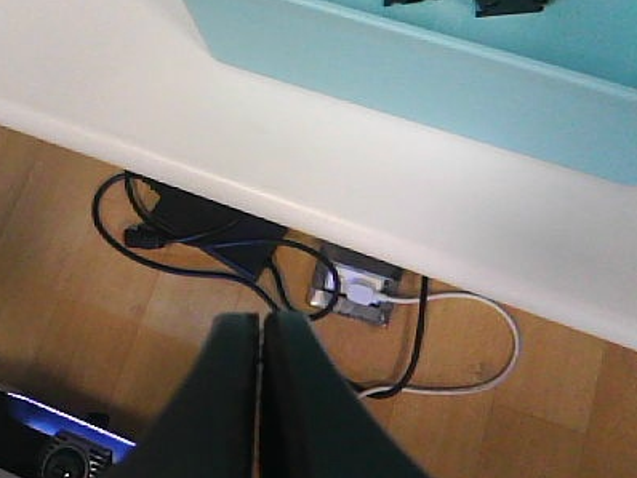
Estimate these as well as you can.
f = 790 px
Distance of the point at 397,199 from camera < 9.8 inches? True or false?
False.

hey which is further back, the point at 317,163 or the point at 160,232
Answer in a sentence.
The farther one is the point at 160,232.

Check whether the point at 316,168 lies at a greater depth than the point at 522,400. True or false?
False.

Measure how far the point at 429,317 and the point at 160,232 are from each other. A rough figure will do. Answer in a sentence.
It's about 15 inches.

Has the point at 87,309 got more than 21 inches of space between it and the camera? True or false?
True.

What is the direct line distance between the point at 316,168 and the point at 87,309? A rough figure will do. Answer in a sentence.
It's about 31 inches.

